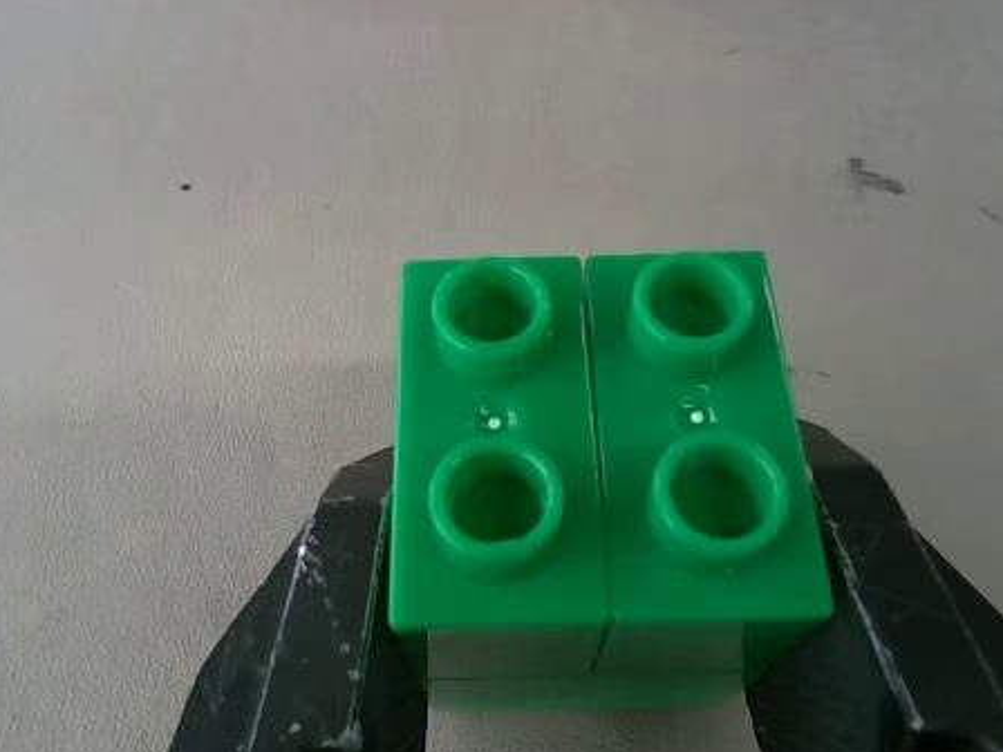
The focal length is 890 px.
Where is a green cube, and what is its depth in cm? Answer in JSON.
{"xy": [522, 473], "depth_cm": 7.1}
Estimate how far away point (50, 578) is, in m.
0.093
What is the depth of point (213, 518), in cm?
9.1
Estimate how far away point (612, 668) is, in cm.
7.7
